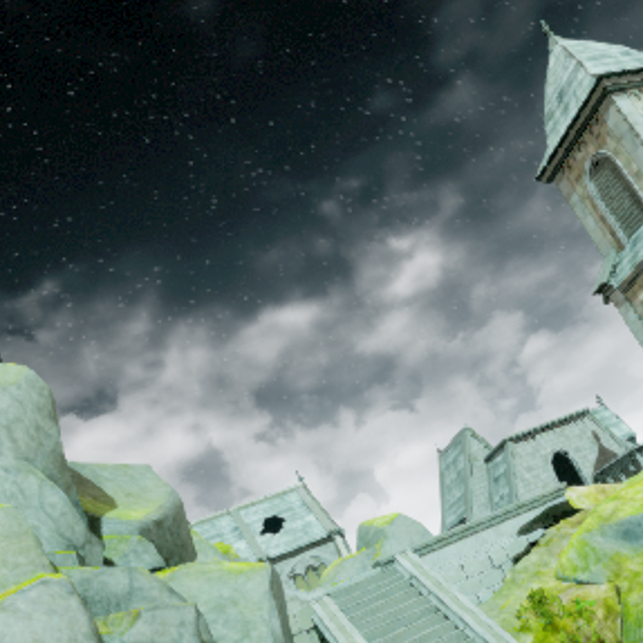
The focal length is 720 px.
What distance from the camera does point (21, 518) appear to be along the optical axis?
991 cm

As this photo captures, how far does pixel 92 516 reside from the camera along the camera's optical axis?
1367 cm

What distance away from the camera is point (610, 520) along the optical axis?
55.6 feet

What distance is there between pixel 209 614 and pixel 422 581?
22.5ft

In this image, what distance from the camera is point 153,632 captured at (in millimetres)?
9065

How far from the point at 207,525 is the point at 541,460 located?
2879cm

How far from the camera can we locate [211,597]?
12.0 m

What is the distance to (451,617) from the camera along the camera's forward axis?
15563 millimetres

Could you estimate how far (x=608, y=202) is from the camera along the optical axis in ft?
94.5

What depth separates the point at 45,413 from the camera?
1318 cm

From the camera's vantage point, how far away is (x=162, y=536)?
1466 cm

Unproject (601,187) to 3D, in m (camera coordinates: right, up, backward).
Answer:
(11.53, 5.40, -28.96)

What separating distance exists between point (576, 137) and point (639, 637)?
69.8 ft

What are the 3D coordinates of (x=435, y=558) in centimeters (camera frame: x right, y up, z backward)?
(310, -637, -1856)

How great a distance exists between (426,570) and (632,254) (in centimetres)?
1643

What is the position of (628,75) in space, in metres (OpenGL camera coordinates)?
(11.97, 9.44, -27.67)

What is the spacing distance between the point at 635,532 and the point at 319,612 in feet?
25.6
